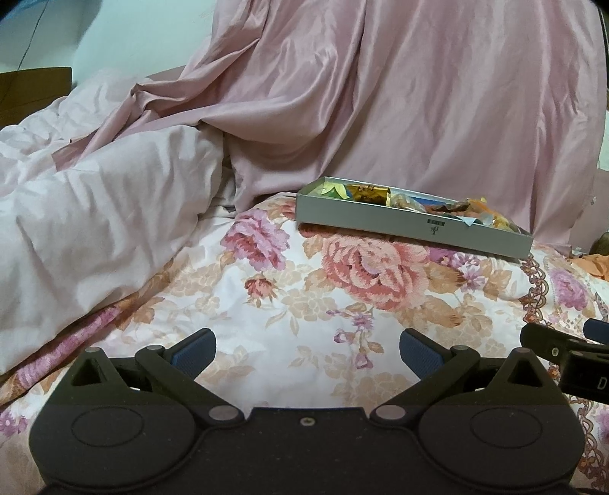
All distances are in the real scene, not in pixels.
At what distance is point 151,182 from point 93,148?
0.164 meters

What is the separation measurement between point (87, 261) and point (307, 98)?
43.2 cm

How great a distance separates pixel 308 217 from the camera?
0.366 metres

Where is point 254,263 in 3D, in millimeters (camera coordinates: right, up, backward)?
(-70, 0, -376)

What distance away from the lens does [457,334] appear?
299mm

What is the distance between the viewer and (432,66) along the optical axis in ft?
1.665

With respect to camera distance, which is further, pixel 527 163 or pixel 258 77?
pixel 527 163

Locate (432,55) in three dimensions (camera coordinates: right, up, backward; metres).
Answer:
(0.300, 0.499, -0.498)

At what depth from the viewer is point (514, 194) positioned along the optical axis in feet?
1.955

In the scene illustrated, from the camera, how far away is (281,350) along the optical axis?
10.51 inches

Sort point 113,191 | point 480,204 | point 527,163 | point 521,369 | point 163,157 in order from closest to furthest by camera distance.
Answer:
point 521,369 → point 113,191 → point 163,157 → point 480,204 → point 527,163

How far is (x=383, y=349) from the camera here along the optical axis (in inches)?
11.04

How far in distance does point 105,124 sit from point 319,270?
424 mm

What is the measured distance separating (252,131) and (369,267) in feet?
0.936

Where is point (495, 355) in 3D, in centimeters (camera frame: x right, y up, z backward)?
(22.1, -10.8, -26.9)

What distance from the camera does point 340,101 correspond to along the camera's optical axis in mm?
501

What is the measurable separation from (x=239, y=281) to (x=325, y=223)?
0.438 feet

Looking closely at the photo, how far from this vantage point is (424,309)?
334 millimetres

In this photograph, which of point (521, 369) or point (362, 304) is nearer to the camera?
point (521, 369)

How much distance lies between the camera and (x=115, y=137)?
368mm

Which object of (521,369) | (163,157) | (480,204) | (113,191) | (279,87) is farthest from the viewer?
(279,87)

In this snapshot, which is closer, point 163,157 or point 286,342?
point 286,342

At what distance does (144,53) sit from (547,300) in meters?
1.249
